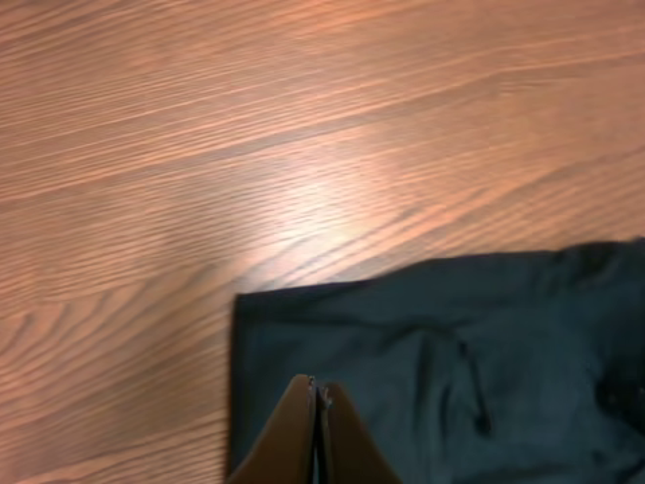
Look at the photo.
[request] Find the real distance, not the image one, between point (393, 463) and point (74, 270).
[reply] 30.8 centimetres
[request] If I'm looking through this camera, how far away is point (641, 401)?
[reply] 34.9 centimetres
[request] what's the real distance point (378, 434) to point (88, 311)
[reply] 26.0 centimetres
[request] Point (74, 270): more than 40 centimetres from the lens or not? (yes/no)
[reply] no
